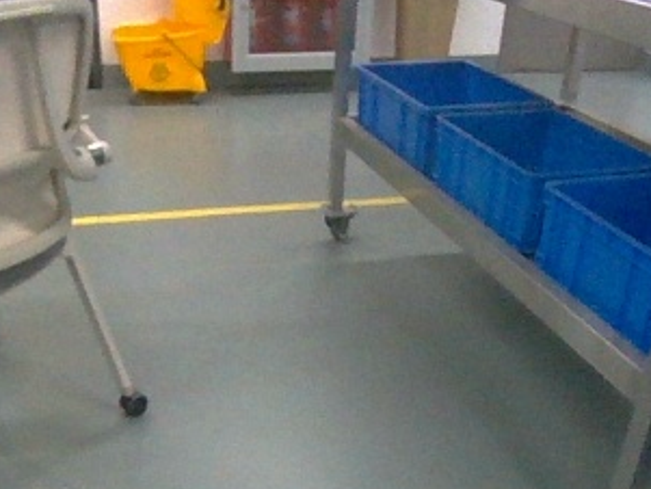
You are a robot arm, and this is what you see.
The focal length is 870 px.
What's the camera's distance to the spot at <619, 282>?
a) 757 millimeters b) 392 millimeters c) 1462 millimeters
c
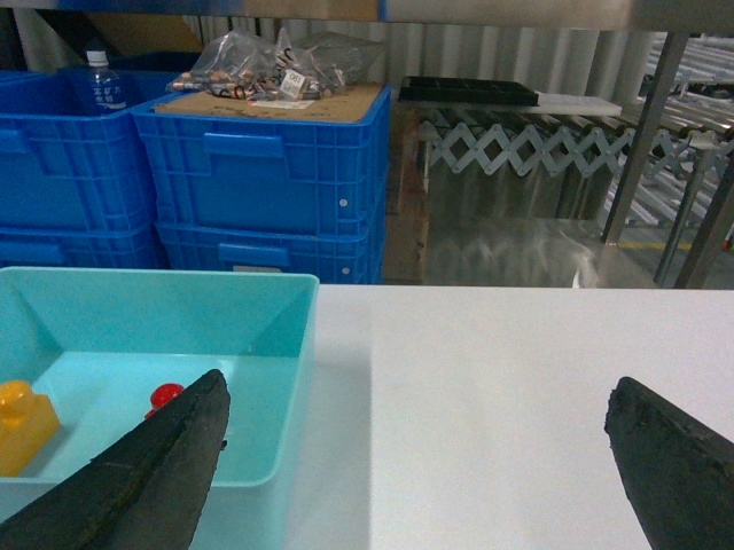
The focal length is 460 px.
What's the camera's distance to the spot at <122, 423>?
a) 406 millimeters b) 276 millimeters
a
